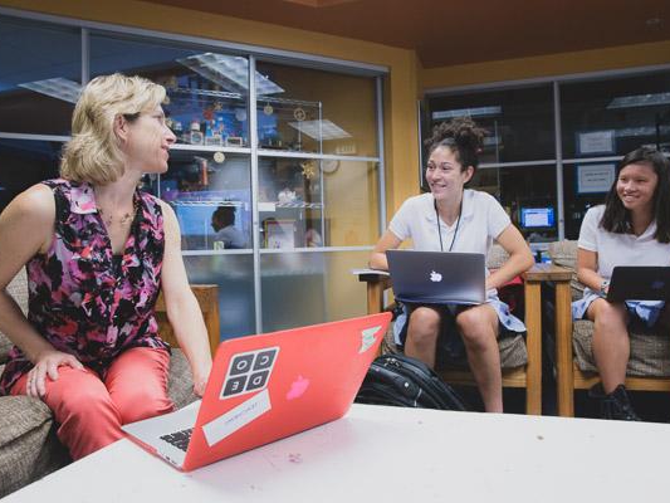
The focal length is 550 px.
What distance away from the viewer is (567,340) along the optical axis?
2100 millimetres

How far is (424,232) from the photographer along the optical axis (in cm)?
235

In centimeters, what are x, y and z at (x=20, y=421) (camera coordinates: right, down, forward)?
(-62, 34, 108)

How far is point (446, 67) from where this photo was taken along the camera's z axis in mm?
5435

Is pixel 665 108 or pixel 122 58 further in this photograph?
pixel 665 108

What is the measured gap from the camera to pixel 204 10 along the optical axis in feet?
13.2

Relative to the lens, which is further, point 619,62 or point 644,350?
point 619,62

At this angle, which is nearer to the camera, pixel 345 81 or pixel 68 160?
pixel 68 160

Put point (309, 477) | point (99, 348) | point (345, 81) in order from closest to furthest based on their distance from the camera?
1. point (309, 477)
2. point (99, 348)
3. point (345, 81)

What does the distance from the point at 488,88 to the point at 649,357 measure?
13.2 feet

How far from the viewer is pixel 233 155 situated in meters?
4.35

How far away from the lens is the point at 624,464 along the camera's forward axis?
26.9 inches

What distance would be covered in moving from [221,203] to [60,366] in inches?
125

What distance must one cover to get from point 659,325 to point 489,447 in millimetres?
1646

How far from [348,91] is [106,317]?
4.08 m

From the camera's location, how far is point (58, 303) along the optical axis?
127cm

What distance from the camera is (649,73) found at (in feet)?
16.8

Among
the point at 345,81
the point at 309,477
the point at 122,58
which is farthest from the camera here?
the point at 345,81

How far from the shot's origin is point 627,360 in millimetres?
2007

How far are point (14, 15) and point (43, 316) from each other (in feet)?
10.0

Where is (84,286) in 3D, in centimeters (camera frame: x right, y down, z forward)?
(-58, 8, 126)

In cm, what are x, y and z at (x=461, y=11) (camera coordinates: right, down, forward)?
(97, -183, 417)

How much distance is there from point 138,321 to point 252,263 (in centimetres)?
297
